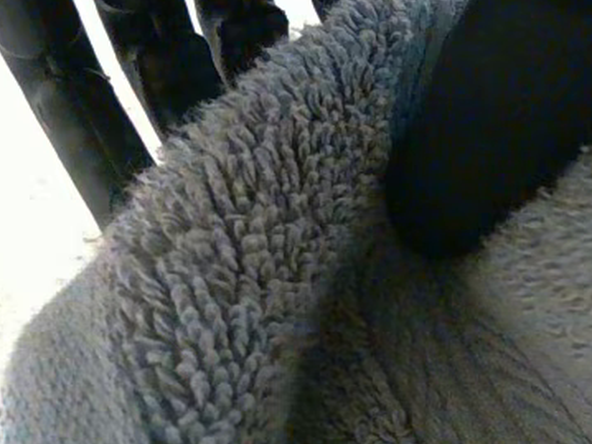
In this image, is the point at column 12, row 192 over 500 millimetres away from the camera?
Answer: Yes.
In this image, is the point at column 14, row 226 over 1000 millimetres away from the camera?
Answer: No.
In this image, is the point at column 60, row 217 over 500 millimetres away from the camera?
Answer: Yes.
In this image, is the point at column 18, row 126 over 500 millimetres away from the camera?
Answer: Yes.
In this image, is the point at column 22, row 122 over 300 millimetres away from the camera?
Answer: Yes.
